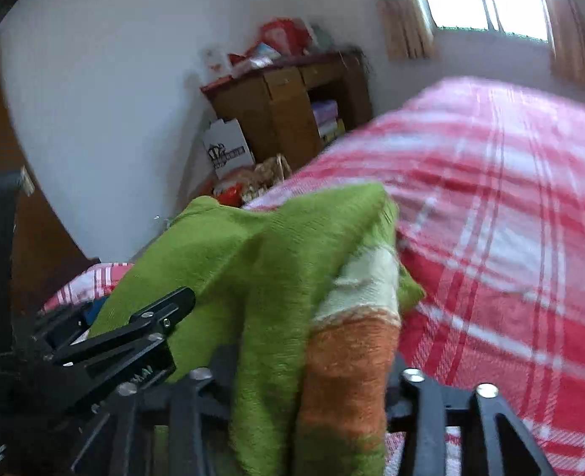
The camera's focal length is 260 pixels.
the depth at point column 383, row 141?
32.7 cm
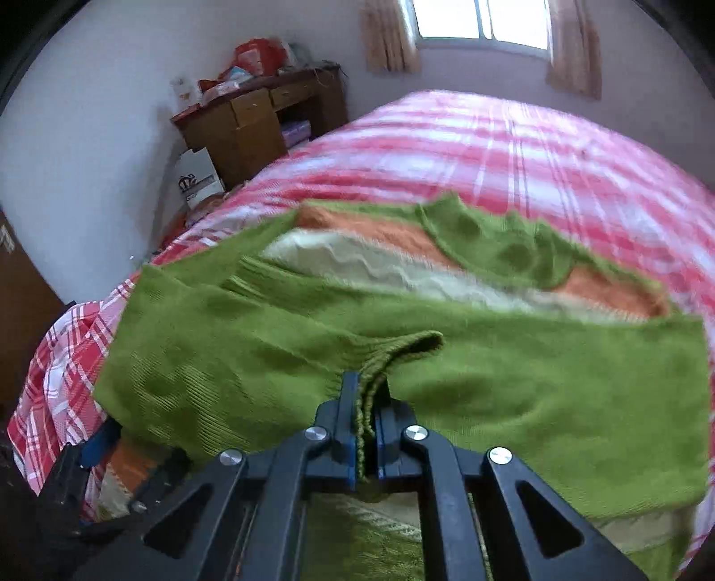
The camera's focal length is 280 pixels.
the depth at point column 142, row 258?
127.7 cm
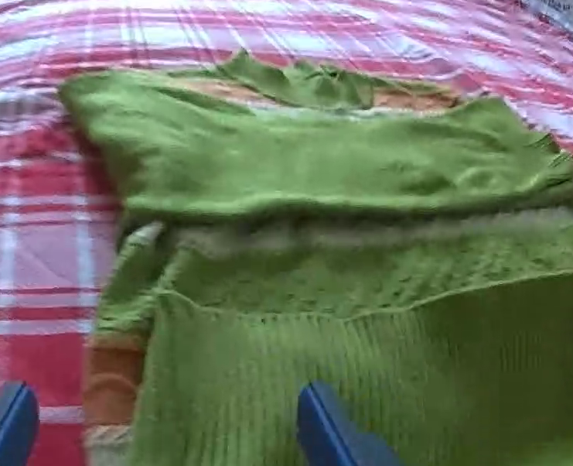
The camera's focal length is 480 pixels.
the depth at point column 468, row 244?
27.7 cm
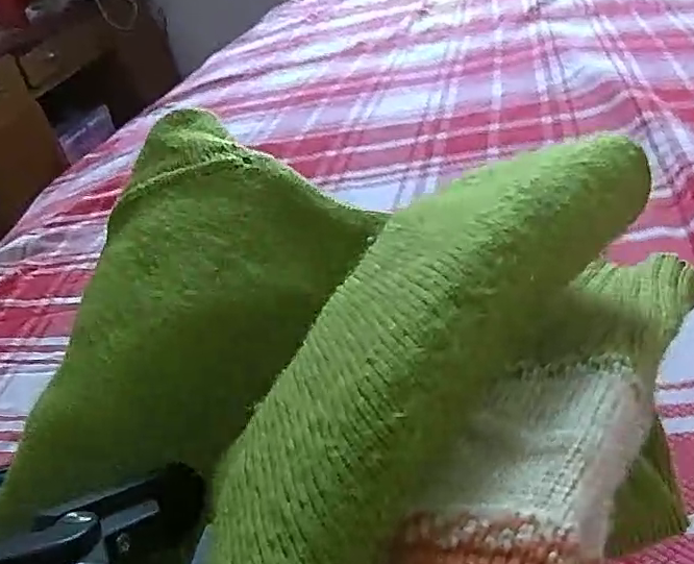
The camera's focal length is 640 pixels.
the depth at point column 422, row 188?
40.3 cm
